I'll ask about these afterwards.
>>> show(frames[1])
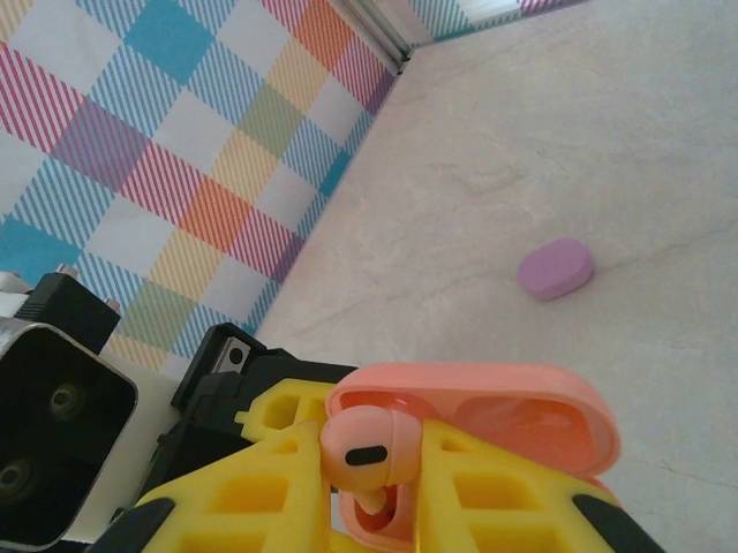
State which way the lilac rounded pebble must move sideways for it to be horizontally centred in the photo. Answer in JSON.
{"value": "left"}
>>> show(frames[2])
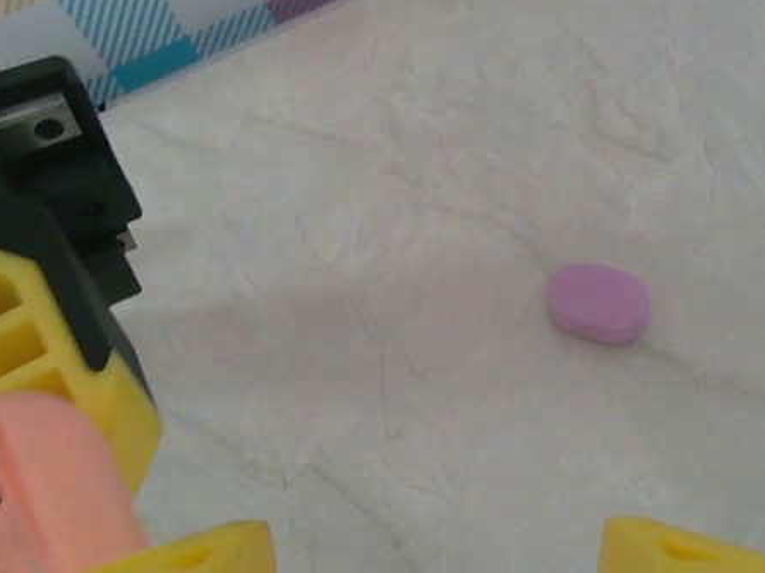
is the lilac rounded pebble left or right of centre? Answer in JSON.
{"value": "right"}
